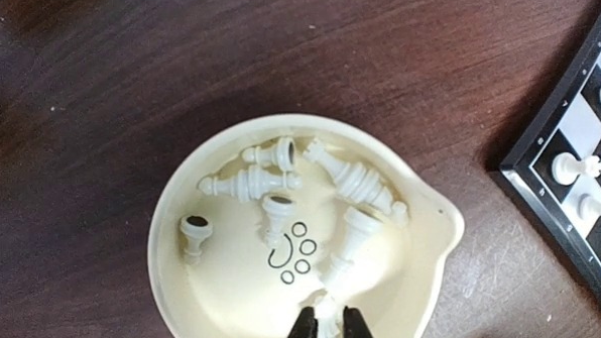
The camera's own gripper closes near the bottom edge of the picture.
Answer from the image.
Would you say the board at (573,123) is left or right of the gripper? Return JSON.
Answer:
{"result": "right"}
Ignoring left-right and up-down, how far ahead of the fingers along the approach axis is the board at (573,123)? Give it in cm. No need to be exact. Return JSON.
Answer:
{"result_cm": 10}
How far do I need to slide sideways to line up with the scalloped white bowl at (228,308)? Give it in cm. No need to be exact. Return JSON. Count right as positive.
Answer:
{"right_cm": -5}
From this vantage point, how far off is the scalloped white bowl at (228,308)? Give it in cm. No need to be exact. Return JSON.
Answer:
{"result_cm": 15}
